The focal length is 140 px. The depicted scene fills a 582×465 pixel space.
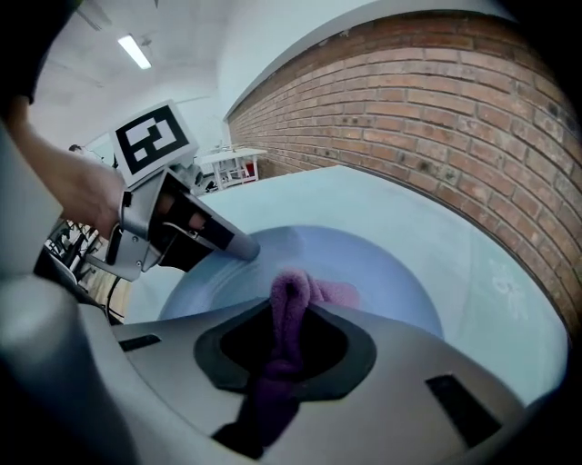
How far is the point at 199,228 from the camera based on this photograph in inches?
4.14

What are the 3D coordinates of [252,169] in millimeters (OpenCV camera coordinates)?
(-383, -609, 1285)

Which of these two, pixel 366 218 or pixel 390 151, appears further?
pixel 390 151

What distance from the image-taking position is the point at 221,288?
0.459ft

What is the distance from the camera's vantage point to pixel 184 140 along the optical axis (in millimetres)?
76

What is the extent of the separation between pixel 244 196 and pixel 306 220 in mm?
190

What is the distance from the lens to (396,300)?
0.372 feet

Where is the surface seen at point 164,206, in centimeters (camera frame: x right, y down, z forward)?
(-10.0, -1.9, 8.5)

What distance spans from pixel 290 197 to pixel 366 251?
229 millimetres

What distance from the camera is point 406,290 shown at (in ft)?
0.361

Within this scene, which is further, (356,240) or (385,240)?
(385,240)

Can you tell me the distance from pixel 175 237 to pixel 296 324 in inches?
5.08

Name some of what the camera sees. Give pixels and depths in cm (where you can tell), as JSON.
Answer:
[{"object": "plate", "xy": [390, 272], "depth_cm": 12.5}, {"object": "cloth", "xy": [289, 305], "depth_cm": 8.8}, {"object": "brick wall", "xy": [437, 99]}]

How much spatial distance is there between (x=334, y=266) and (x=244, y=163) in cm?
133.5

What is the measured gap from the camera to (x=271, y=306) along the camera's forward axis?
0.090 m

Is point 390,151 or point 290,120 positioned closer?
point 390,151

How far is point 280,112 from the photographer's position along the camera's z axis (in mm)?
901

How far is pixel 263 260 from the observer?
0.551 ft
